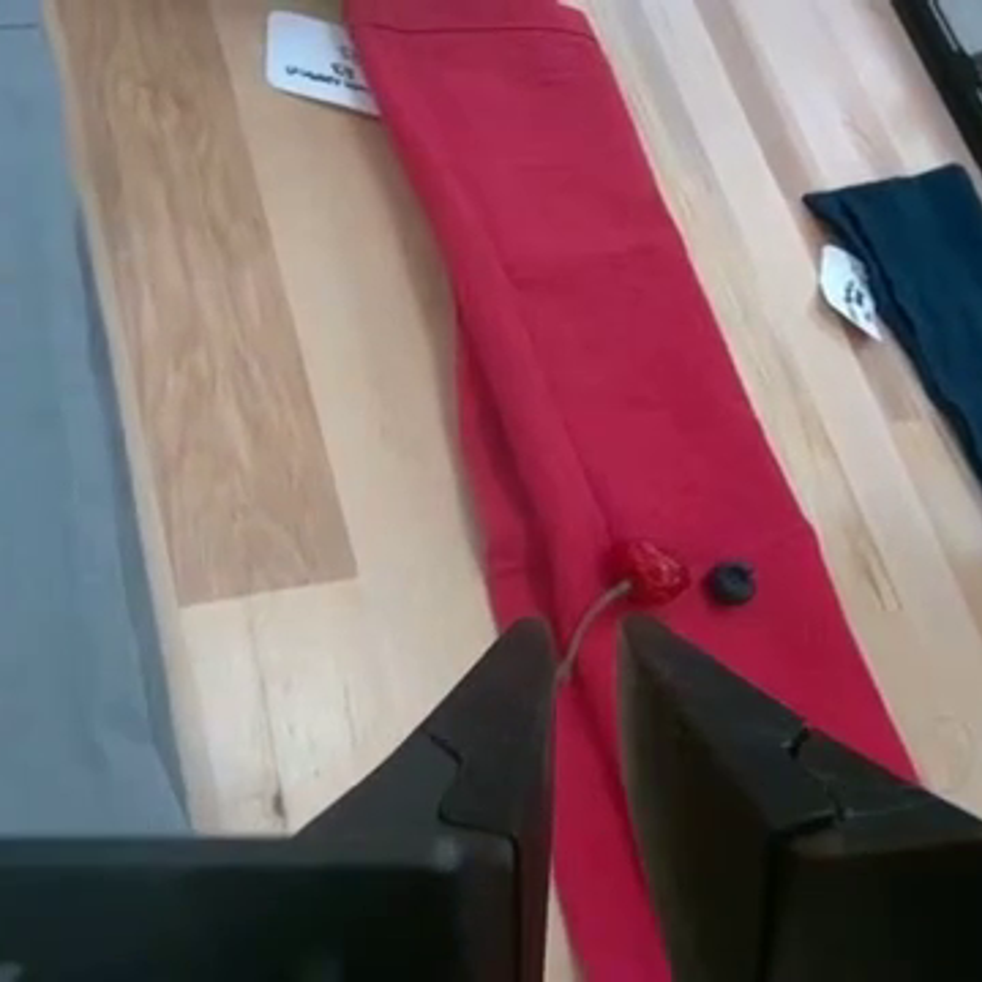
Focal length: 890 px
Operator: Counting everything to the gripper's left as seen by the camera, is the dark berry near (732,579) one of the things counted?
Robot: no
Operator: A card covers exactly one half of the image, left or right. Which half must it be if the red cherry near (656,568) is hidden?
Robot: right
